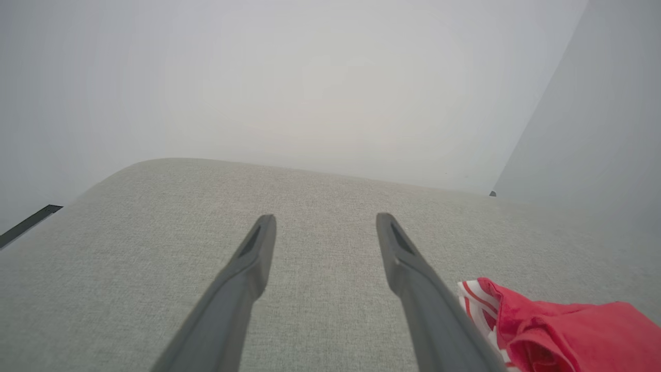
More than 100 cm between the camera and the surface at (367, 73)? (Y/N)
N.
More than 10 cm between the camera and the surface at (288, 226)? (Y/N)
Y.
More than 100 cm between the camera and the surface at (207, 56)? (Y/N)
N.
More than 20 cm between the camera and the surface at (326, 222)? (Y/N)
Y.
More than 18 cm between the camera and the surface at (143, 177)? (Y/N)
Y.
More than 10 cm between the camera and the surface at (592, 267)? (Y/N)
Y.
how far apart the surface at (592, 267) and the surface at (92, 54)
98.7 cm.
depth of the surface at (92, 54)
55.8 cm.
